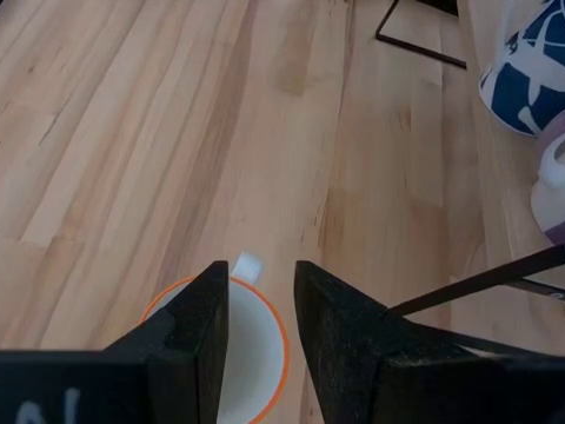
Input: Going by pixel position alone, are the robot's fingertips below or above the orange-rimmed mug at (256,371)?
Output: Above.
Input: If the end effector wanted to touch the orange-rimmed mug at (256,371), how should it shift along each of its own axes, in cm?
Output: Right 0.2 cm, down 9.9 cm and forward 7.4 cm.
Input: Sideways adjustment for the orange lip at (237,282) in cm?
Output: Left 0.8 cm.
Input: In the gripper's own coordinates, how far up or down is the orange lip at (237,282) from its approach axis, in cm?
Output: Down 5.8 cm.
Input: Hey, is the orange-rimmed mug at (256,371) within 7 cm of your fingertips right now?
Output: Nope.
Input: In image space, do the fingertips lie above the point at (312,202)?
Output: Nope.
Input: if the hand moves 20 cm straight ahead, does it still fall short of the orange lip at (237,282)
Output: Nope.
